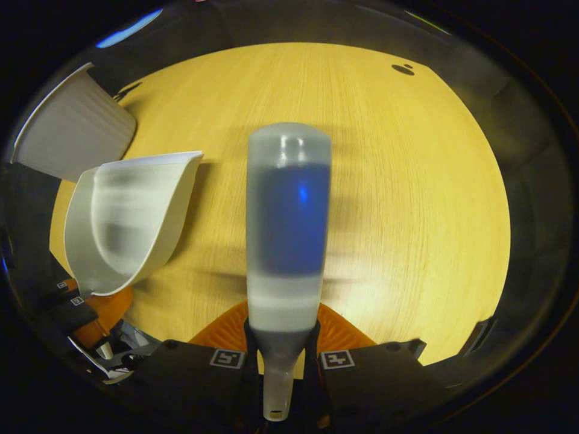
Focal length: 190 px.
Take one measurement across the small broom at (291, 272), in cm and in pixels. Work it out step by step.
Real size ≈ 3.4 cm
Edge pixels: (247, 271), (322, 273)
Size in the image = √((322 − 247)² + (273 − 271)²) = 75 px
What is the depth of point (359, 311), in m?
0.155
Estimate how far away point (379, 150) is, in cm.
17.3
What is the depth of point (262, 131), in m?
0.073
